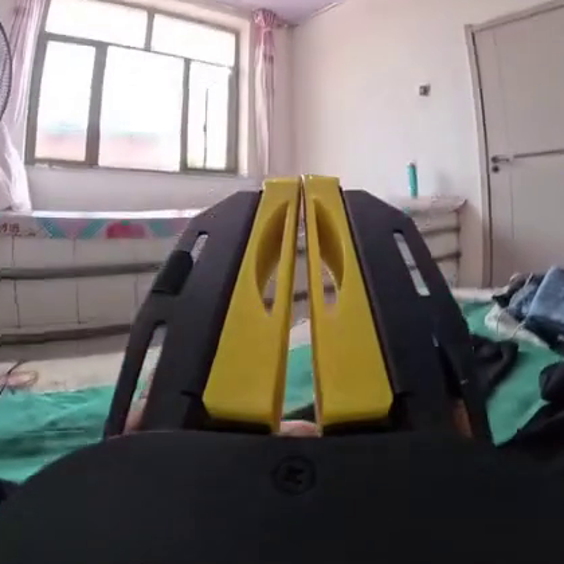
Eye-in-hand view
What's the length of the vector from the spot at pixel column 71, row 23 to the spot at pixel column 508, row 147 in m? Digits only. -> 4.93
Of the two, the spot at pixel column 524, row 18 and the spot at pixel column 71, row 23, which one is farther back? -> spot at pixel column 71, row 23
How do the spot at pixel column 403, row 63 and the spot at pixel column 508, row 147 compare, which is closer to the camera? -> spot at pixel column 508, row 147
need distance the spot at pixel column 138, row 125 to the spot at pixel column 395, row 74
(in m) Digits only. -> 3.11
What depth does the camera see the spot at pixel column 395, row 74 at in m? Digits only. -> 3.67
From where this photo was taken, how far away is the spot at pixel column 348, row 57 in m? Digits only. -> 4.14
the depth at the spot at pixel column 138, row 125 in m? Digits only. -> 4.08
